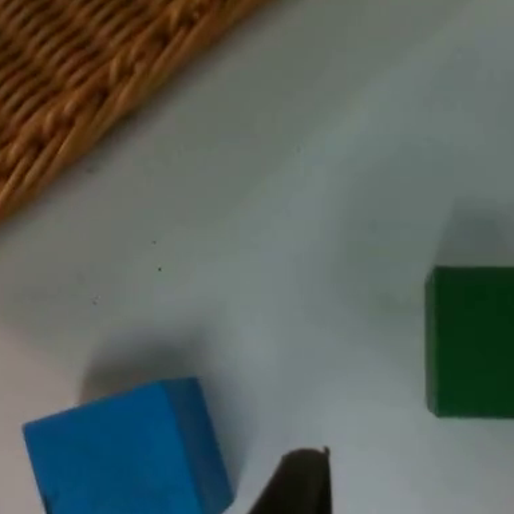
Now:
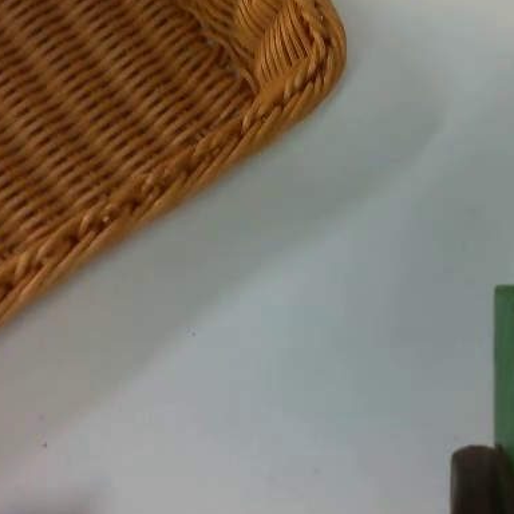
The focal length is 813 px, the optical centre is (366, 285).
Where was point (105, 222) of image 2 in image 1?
[195, 18]
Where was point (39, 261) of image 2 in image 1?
[131, 65]
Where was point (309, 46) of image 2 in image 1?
out of view
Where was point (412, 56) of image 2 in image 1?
out of view
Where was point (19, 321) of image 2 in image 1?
[119, 145]
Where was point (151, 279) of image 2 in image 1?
[249, 93]
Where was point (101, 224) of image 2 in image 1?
[191, 20]
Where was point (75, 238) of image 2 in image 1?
[166, 38]
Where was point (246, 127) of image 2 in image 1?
out of view
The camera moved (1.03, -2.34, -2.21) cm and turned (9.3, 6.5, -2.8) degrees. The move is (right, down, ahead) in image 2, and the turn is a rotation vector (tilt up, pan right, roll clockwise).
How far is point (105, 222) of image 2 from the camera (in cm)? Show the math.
Same point in image 1: (195, 18)
Lens distortion: small
Corrected for the turn = (195, 18) rotated by (-9.3, -6.5, 2.8) degrees = (115, 142)
Disparity in y = 142 - 222 = -80 px
Pixels from centre = 142 - 285 = -143 px
Depth = (focal length * move down - pixels from centre * move ahead) / disparity = (813 * (-2.34) - (-143) * (-2.21)) / (-80) = (-1902.42 - 316.03) / (-80) = -2218.45 / (-80) = 27.7 cm
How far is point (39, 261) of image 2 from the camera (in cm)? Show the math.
Same point in image 1: (131, 65)
Lens distortion: small
Corrected for the turn = (131, 65) rotated by (-9.3, -6.5, 2.8) degrees = (45, 183)
Disparity in y = 183 - 261 = -78 px
Pixels from centre = 183 - 285 = -102 px
Depth = (focal length * move down - pixels from centre * move ahead) / disparity = (813 * (-2.34) - (-102) * (-2.21)) / (-78) = (-1902.42 - 225.42) / (-78) = -2127.84 / (-78) = 27.3 cm
